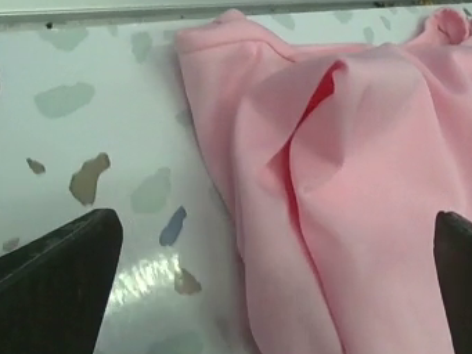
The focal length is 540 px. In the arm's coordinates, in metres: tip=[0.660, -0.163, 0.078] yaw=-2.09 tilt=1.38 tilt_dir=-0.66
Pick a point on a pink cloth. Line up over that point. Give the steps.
Pink cloth: at (338, 147)
Going straight down, the gripper lands at: (181, 267)
Error right in the image ≈ 0.039 m
Error up in the image ≈ 0.043 m
Image right, in the arm's axes = (cos(yaw), sin(yaw)) = (cos(-2.09), sin(-2.09)) = (-0.496, -0.868)
Image up, in the arm's axes = (-sin(yaw), cos(yaw)) = (0.868, -0.496)
Move = error right × image right + error up × image up = 0.039 × (-0.496, -0.868) + 0.043 × (0.868, -0.496) = (0.018, -0.055) m
Goal = tip + move = (0.660, -0.163) + (0.018, -0.055) = (0.678, -0.218) m
Length of the move = √(0.018² + (-0.055)²) = 0.058 m
Already lined up (within 0.02 m)? 0.058 ≥ 0.02, so no
